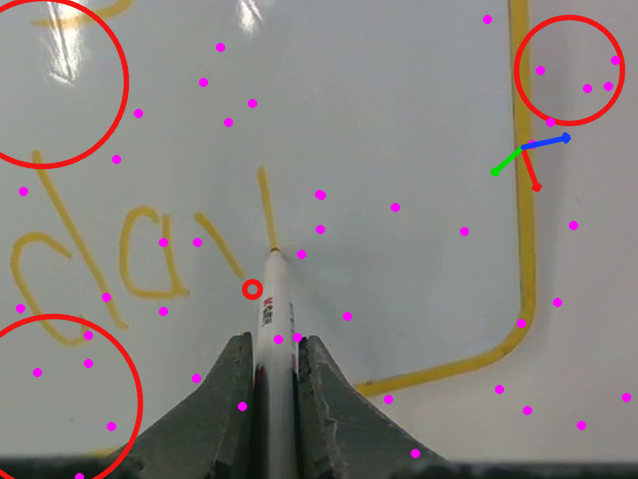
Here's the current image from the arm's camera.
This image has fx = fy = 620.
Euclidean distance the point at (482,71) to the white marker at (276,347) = 112mm.
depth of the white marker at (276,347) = 140mm.
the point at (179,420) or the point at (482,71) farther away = The point at (482,71).
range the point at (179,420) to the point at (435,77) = 141mm.
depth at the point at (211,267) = 209mm.
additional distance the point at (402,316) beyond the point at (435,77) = 32mm.
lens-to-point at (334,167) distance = 201mm.
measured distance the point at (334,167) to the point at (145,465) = 142mm.
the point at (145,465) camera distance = 71mm.
